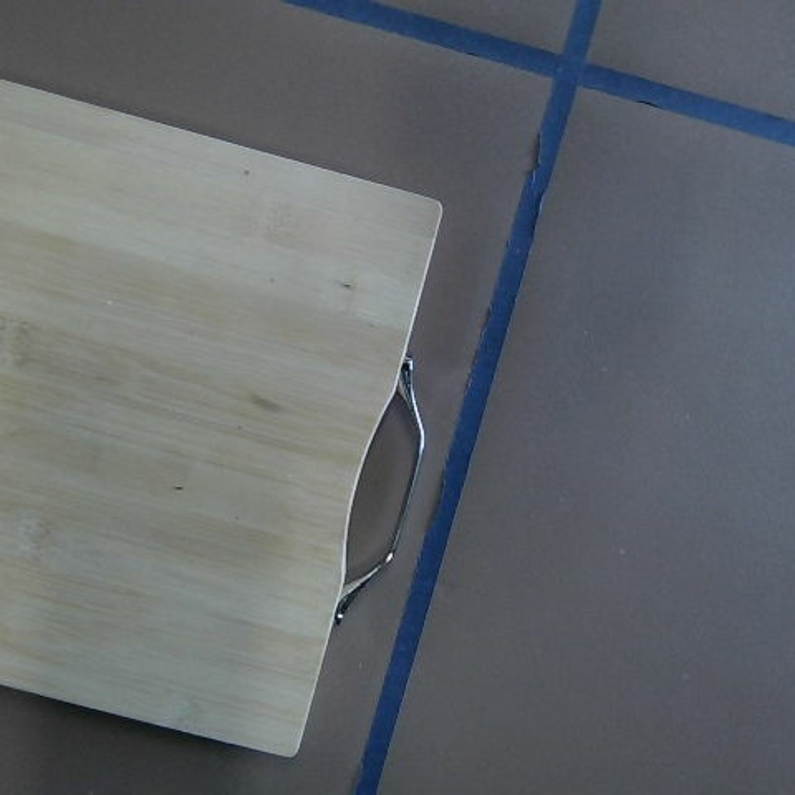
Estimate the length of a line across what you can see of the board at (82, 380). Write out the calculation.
Actual size ≈ 24.1 cm
Opposite edges: (2, 685), (150, 123)
Apparent size = sqrt((150 - 2)^2 + (685 - 123)^2) = 581 px
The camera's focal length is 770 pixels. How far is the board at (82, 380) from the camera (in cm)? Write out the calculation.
Distance from the camera = focal length * actual size / apparent size = 770 * 24.1 / 581 = 31.9 cm
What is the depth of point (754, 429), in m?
0.333
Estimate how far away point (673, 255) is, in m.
0.329
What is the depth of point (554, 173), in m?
0.327
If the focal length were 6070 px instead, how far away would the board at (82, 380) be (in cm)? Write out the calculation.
Distance from the camera = focal length * actual size / apparent size = 6070 * 24.1 / 581 = 251.8 cm
